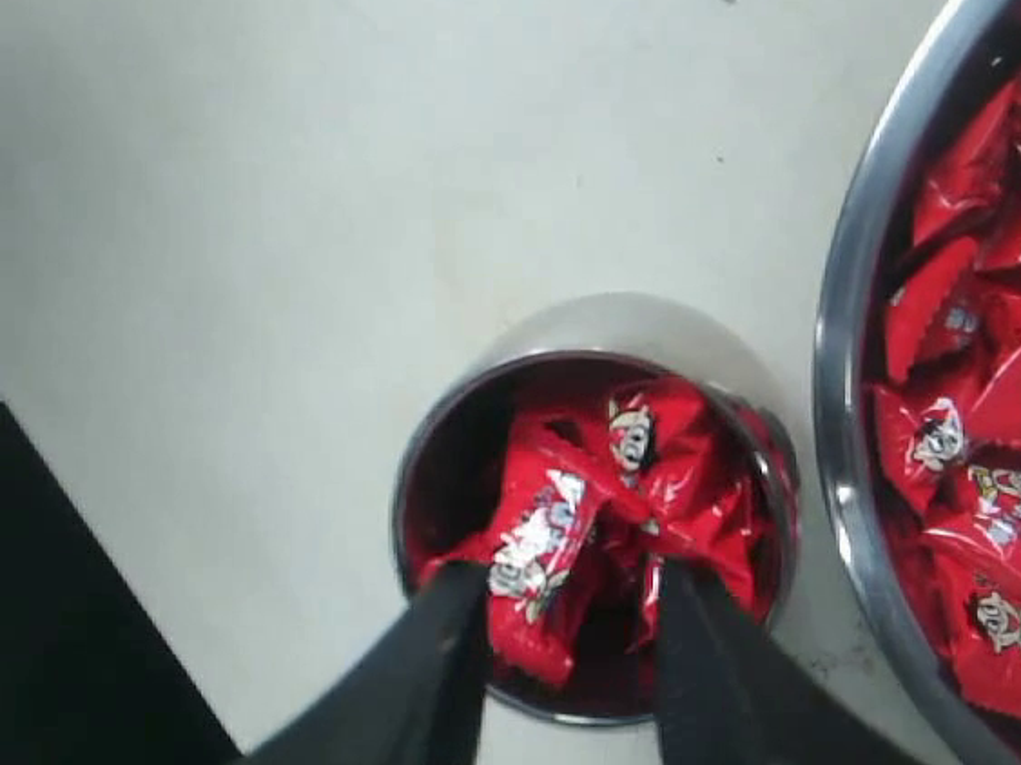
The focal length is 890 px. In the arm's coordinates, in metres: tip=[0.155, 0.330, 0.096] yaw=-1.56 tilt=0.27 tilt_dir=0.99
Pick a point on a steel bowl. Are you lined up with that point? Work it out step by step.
Steel bowl: pixel (972, 49)
Going straight down, the gripper lands at: (618, 525)
Gap right in the image ≈ 0.056 m
Gap up in the image ≈ 0.082 m
Image right, in the arm's axes = (cos(yaw), sin(yaw)) = (cos(-1.56), sin(-1.56)) = (0.011, -1.000)
Image up, in the arm's axes = (-sin(yaw), cos(yaw)) = (1.000, 0.011)
Move = gap right · image right + gap up · image up = 0.056 · (0.011, -1.000) + 0.082 · (1.000, 0.011) = (0.083, -0.055) m
Target = tip + move = (0.155, 0.330) + (0.083, -0.055) = (0.238, 0.275) m
Length of the move = √(0.083² + (-0.055)²) = 0.100 m
Lined up (within 0.02 m)? 0.100 ≥ 0.02, so no
